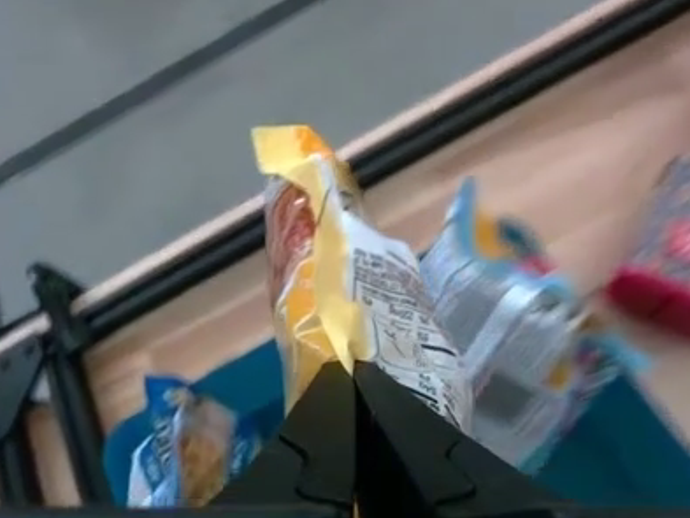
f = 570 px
Need the farther of the silver-blue packet @ (515, 345) and the spot at (385, 51) from the camera.
(A) the silver-blue packet @ (515, 345)
(B) the spot at (385, 51)
=> B
What's the z-distance of the spot at (353, 162) from the camera?
(A) 1436 millimetres
(B) 754 millimetres
(C) 396 millimetres
(D) 2735 millimetres
=> C
What's the distance between the silver-blue packet @ (515, 345) and the blue-and-yellow packet @ (178, 448)?
(A) 79 millimetres
(B) 39 millimetres
(C) 158 millimetres
(D) 319 millimetres
=> C
How far back from the lens is the spot at (671, 14)?
(A) 287 millimetres
(B) 407 millimetres
=> B
Hey, which is nearer the camera, the blue-and-yellow packet @ (178, 448) or the spot at (158, 239)?
(A) the spot at (158, 239)
(B) the blue-and-yellow packet @ (178, 448)
=> B
